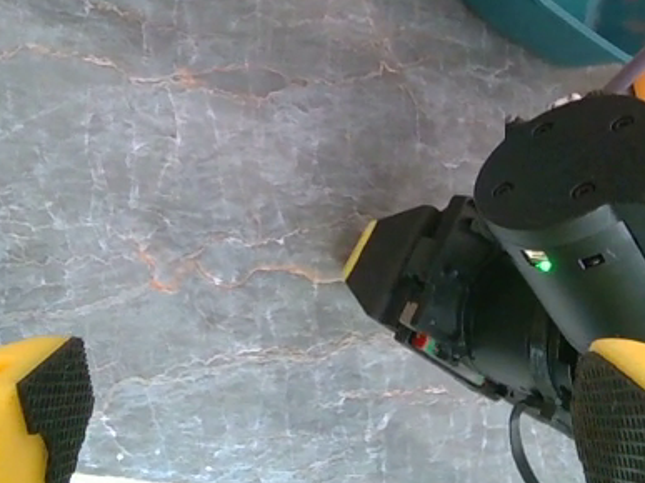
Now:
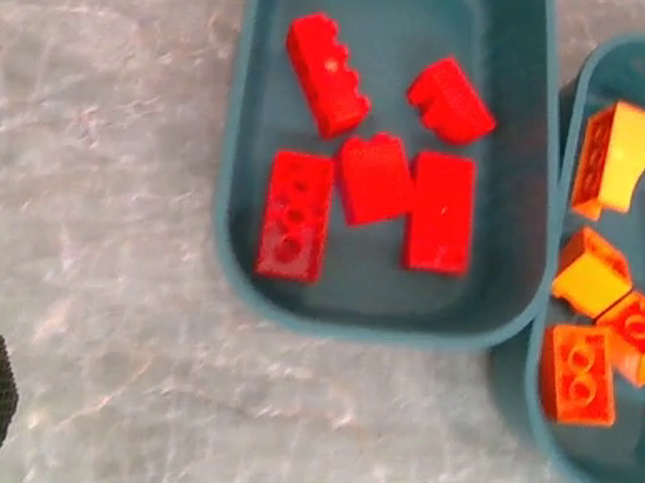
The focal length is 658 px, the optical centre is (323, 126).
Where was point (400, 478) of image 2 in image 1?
[382, 17]
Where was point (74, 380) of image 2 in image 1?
out of view
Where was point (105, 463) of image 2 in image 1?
out of view
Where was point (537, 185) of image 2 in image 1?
out of view
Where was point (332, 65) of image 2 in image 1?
out of view
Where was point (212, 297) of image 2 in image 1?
out of view
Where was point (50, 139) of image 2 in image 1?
out of view
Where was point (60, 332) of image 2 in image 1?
out of view
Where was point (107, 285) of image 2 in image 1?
out of view
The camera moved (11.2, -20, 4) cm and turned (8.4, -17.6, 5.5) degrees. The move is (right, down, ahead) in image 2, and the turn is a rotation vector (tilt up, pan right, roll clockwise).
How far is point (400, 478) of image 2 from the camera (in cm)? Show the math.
Same point in image 1: (382, 17)
Lens distortion: small
Corrected for the turn = (382, 17) rotated by (-8.4, 17.6, -5.5) degrees = (589, 95)
Disparity in y = 95 - 478 = -383 px
Pixels from centre = 95 - 126 = -31 px
Depth = (focal length * move down - pixels from centre * move ahead) / disparity = (658 * (-20) - (-31) * 4) / (-383) = (-13160 - (-124)) / (-383) = -13036 / (-383) = 34.0 cm
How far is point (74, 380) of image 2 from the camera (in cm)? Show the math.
Same point in image 1: out of view, so can't triangulate
Depth ≈ 31.8 cm
